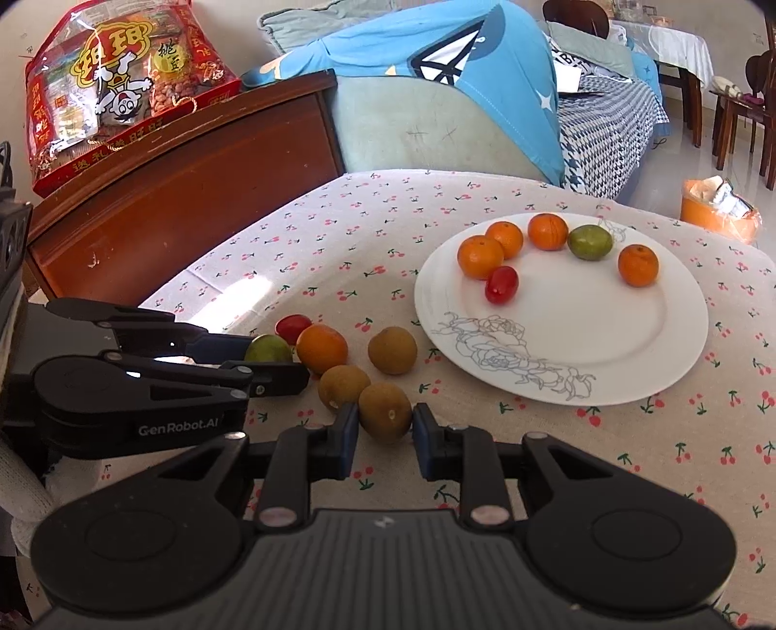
the brown kiwi at (392, 348) width estimate: 2.7 cm
depth reading for the brown kiwi at (392, 348): 19.8 cm
dist the white plate at (577, 335) to the brown kiwi at (392, 348): 11.0 cm
the white plate at (577, 335) depth (from camera): 19.1 cm
estimated depth of the red tomato at (502, 283): 21.9 cm
